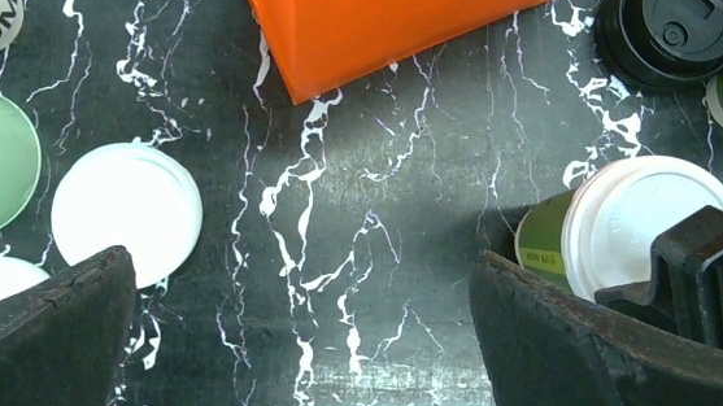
Input: If this photo were printed on thin paper and viewed from the printed side, on which side would the round white plastic lid seen at column 126, row 203 be: left or right?
Output: left
Input: Reading the objects left to right like words in a sentence, does the round white plastic lid seen at column 126, row 203 come before or after the black lid seen at column 673, row 14?
Output: before
Input: If you read the image row by row starting at the top edge, which of the round white plastic lid seen at column 126, row 203 or the black lid seen at column 673, row 14 comes up first?
Output: the black lid
Input: On a round trip from its current spot to the black lid seen at column 673, row 14 and back, does the gripper's outbound leg head left in the camera view?
Output: no
